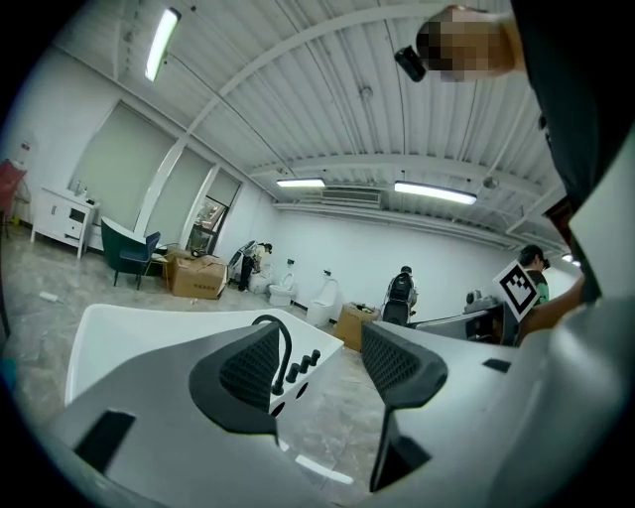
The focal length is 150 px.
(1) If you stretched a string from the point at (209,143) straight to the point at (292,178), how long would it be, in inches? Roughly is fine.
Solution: approx 76 inches
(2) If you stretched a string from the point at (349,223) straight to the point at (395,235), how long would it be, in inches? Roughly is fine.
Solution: approx 44 inches
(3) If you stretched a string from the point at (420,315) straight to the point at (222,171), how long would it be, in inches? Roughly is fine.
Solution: approx 214 inches
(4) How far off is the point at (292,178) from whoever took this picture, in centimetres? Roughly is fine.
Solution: It's 316 centimetres away.
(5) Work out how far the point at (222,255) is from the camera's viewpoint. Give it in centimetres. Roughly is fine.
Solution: About 332 centimetres.
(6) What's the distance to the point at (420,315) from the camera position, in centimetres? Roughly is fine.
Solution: Maybe 254 centimetres.
